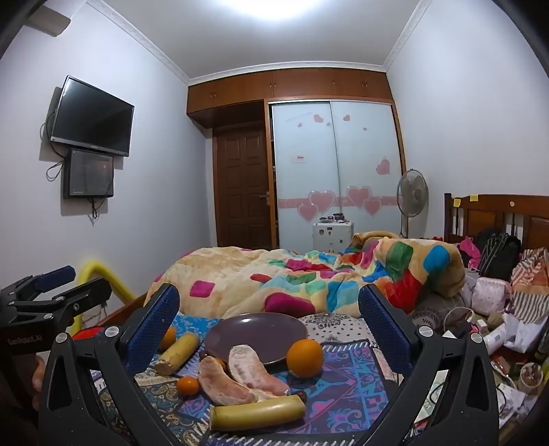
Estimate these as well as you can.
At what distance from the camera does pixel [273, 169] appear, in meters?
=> 2.20
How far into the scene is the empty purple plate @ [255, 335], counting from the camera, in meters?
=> 0.39
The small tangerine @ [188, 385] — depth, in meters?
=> 0.21
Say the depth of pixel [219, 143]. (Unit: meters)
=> 2.88
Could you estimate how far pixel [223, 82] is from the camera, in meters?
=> 2.14
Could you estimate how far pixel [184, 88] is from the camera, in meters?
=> 2.11
